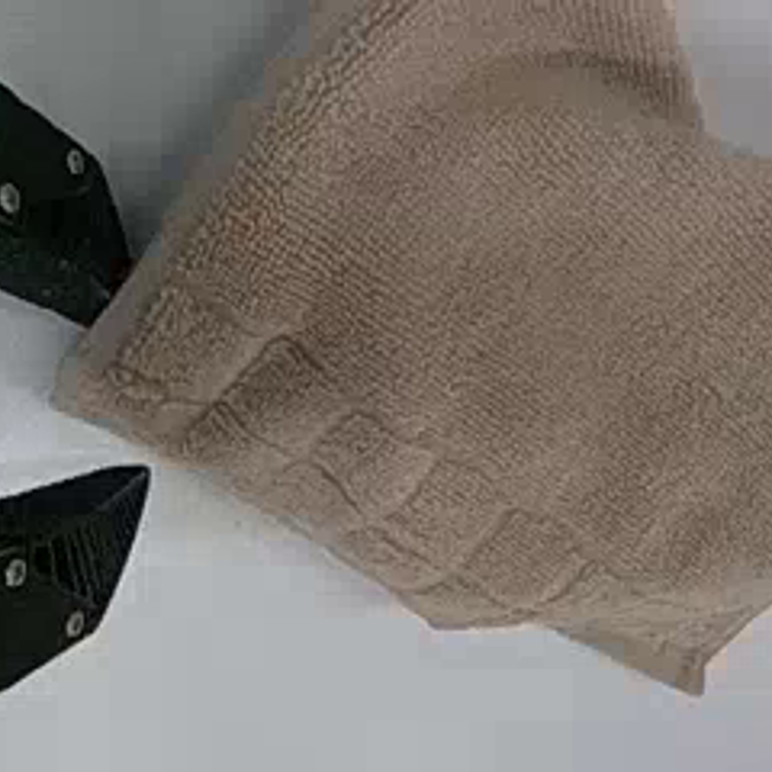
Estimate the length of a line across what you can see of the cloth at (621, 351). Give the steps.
True size: about 17.1 cm
Opposite edges: (461, 625), (739, 151)
Size in the image = sqrt((739 - 461)^2 + (625 - 151)^2) = 550 px
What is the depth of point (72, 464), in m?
0.21
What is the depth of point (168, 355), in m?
0.18
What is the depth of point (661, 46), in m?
0.18
